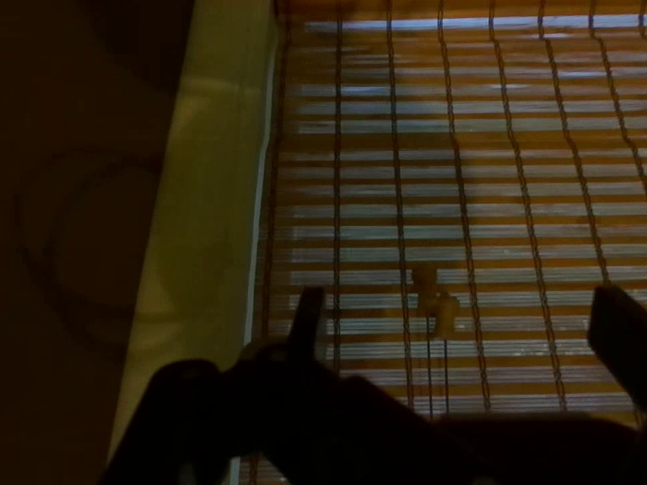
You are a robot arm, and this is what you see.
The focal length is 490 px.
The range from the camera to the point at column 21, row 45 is 49 cm.
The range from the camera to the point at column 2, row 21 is 50 cm.
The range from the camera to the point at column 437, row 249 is 37 cm.
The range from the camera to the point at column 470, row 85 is 45 cm.
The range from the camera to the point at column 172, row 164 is 36 cm.
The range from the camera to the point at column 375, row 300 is 36 cm.
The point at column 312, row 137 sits 43 cm from the camera.
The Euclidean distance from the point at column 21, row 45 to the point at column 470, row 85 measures 42 cm.
